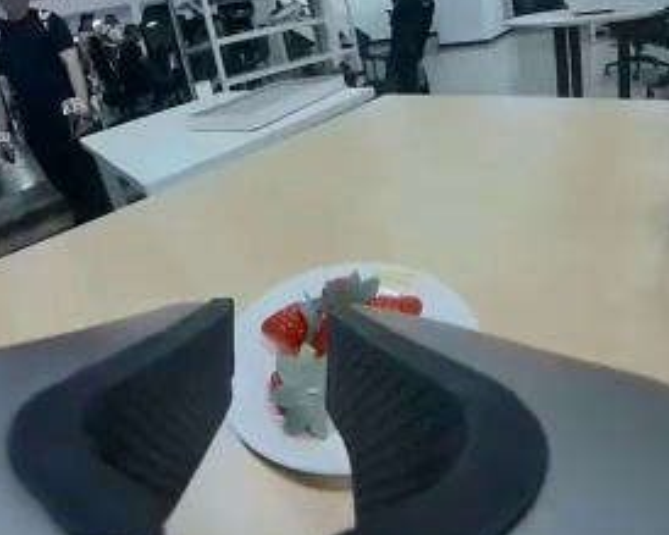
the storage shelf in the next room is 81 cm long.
(1) Point column 396, row 238 vs the strawberries located at column 284, row 331: is the first one nearer the camera? Yes or no?
Solution: no
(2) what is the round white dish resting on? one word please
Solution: table
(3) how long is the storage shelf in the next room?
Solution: 81 cm
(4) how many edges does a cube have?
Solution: 12 edges
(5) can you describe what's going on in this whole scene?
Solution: two dark gripper fingers are reaching toward a white plate of strawberries on a light wooden table. behind it there's a white table with a flat panel on it, and someone in dark clothes is standing off to the left. the background looks like a busy indoor workspace with more people, tables and chairs.
